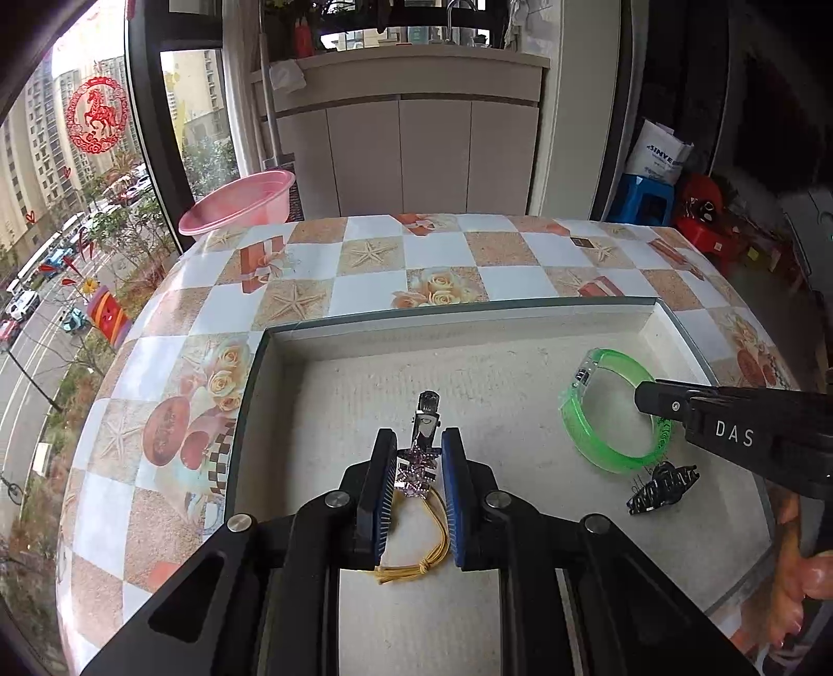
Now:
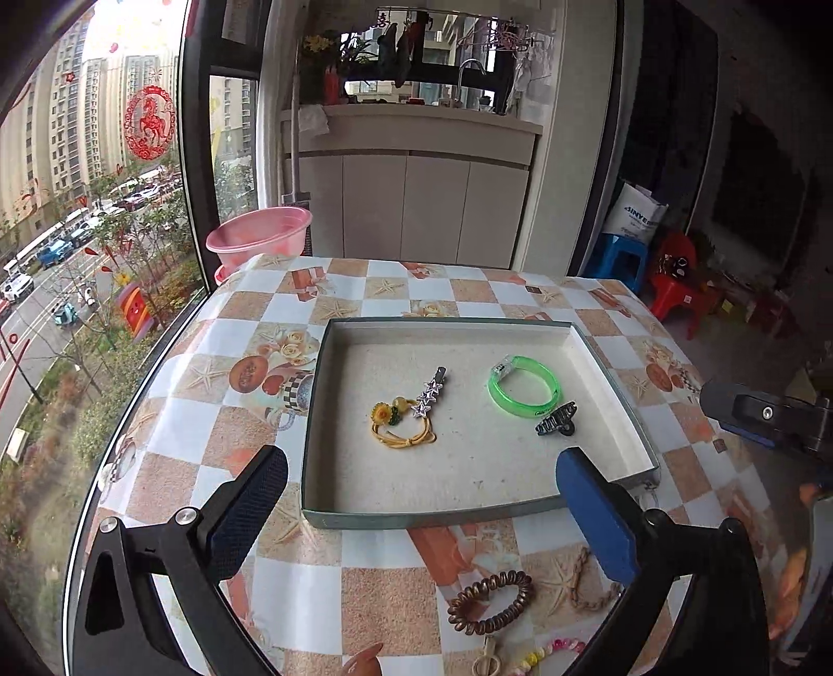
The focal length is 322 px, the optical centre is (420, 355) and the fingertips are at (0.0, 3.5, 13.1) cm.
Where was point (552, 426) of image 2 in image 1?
[652, 497]
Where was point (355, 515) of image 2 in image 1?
out of view
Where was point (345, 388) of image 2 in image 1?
[300, 448]
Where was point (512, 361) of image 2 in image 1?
[597, 359]
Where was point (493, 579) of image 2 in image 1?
out of view
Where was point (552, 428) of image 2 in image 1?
[652, 502]
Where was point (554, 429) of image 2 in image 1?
[657, 503]
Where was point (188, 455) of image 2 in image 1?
[110, 565]
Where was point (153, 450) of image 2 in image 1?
[77, 551]
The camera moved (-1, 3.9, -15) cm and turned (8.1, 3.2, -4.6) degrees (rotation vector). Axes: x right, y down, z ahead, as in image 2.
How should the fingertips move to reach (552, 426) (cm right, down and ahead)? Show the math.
Match in image 1: (652, 497)
Lens distortion: too large to triangulate
Estimated depth ≈ 26.7 cm
Right of the camera ≈ 11.9 cm
Down from the camera ≈ 6.3 cm
From the fingertips = (right, down, depth) − fingertips = (11.9, 6.3, 26.7) − (0.0, 3.5, 13.1) = (11.9, 2.8, 13.6) cm
Is that point where the fingertips would close? no
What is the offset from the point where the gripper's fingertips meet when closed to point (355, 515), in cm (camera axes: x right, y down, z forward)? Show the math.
Match in image 1: out of view, so can't triangulate
Estimated depth ≈ 17.8 cm
Right of the camera ≈ -4.0 cm
Down from the camera ≈ 9.8 cm
From the fingertips = (right, down, depth) − fingertips = (-4.0, 9.8, 17.8) − (0.0, 3.5, 13.1) = (-4.0, 6.3, 4.7) cm
Is that point where the fingertips would close? no
